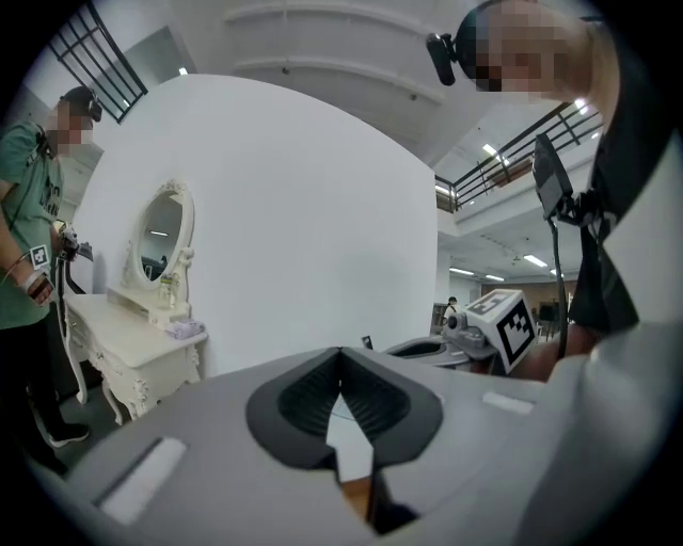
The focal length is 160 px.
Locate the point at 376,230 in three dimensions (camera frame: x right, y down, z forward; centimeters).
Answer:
(19.1, -21.9, 82.4)

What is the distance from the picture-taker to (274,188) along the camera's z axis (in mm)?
770

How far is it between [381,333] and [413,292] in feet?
0.913

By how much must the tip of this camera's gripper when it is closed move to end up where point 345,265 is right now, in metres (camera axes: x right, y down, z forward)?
(0.018, -0.089, 0.676)

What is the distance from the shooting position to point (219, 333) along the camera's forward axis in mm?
671

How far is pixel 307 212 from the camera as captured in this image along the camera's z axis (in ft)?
2.570

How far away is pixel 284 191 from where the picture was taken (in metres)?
0.776

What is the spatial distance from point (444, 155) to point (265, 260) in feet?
15.752

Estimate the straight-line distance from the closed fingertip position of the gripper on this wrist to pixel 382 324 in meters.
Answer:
0.742

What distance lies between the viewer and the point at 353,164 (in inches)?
33.29

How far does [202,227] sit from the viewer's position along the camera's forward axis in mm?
696

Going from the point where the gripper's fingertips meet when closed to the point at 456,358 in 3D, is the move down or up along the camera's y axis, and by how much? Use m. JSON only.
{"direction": "down", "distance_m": 0.034}

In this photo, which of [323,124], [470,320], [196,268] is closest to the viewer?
[470,320]

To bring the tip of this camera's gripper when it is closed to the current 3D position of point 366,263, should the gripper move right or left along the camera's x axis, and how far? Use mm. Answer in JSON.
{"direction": "right", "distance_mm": 126}

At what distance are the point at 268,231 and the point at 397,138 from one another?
17.246 feet

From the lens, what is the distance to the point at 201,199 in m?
0.702

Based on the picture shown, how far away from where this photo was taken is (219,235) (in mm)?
709

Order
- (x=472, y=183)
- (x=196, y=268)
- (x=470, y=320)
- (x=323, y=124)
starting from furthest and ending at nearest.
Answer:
(x=472, y=183) > (x=323, y=124) > (x=196, y=268) > (x=470, y=320)

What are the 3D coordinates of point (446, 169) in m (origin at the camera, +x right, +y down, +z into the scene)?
(3.695, -3.585, 4.421)

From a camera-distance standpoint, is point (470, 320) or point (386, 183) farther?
point (386, 183)

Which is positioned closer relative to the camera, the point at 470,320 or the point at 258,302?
the point at 470,320

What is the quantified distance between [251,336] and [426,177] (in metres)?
1.407

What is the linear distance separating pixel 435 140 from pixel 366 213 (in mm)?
4641

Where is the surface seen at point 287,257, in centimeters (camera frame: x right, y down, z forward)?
(-25.1, -7.1, 75.1)

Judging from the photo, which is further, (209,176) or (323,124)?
(323,124)

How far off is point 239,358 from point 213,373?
202 mm

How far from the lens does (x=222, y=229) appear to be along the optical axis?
28.09 inches
